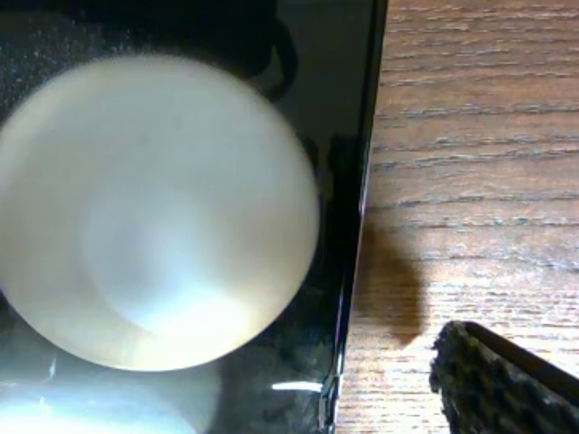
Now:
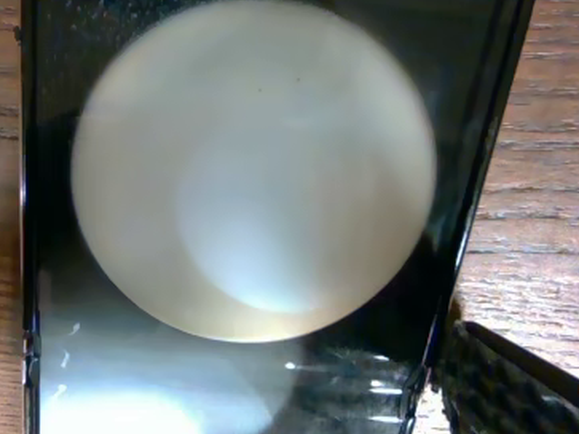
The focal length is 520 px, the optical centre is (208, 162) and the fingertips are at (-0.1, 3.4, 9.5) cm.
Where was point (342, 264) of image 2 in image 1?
[247, 290]
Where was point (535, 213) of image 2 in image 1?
[425, 224]
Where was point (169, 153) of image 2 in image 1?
[68, 203]
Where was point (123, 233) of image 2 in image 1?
[35, 279]
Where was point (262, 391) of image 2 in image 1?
[188, 414]
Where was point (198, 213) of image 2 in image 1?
[103, 255]
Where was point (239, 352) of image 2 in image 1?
[162, 379]
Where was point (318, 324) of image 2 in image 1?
[230, 347]
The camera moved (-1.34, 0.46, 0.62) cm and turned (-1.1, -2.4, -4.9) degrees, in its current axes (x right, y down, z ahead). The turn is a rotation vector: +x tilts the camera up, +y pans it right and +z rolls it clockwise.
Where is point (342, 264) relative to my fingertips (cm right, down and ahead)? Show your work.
In image 1: (247, 290)
Lens distortion: small
Without the rotation = (247, 290) rotated by (1.1, 2.4, 4.9) degrees = (258, 284)
Parallax in x = 258 - 342 = -84 px
Pixels from centre = 258 - 208 = 50 px
Depth = (focal length * move right - pixels from centre * move ahead) / parallax = (520 * (-1.34) - 50 * 0.62) / (-84) = (-696.8 - 31) / (-84) = -727.8 / (-84) = 8.7 cm
Right of the camera = (x - centre x) * depth / focal length = (342 - 208) * 8.7 / 520 = 2.2 cm
Down from the camera = (y - centre y) * depth / focal length = (264 - 162) * 8.7 / 520 = 1.7 cm
From the fingertips = (right, down, depth) - fingertips = (2.2, 1.7, 8.7) - (-0.1, 3.4, 9.5) = (2.3, -1.7, -0.8) cm
Between the fingers? no
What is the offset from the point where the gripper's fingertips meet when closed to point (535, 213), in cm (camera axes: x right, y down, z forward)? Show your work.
In image 1: (425, 224)
Lens distortion: small
Without the rotation = (425, 224) rotated by (1.1, 2.4, 4.9) degrees = (445, 234)
Parallax in x = 445 - 535 = -90 px
Pixels from centre = 445 - 208 = 237 px
Depth = (focal length * move right - pixels from centre * move ahead) / parallax = (520 * (-1.34) - 237 * 0.62) / (-90) = (-696.8 - 146.94) / (-90) = -843.74 / (-90) = 9.4 cm
Right of the camera = (x - centre x) * depth / focal length = (535 - 208) * 9.4 / 520 = 5.9 cm
Down from the camera = (y - centre y) * depth / focal length = (213 - 162) * 9.4 / 520 = 0.9 cm
From the fingertips = (right, down, depth) - fingertips = (5.9, 0.9, 9.4) - (-0.1, 3.4, 9.5) = (6.0, -2.5, -0.1) cm
Between the fingers? no
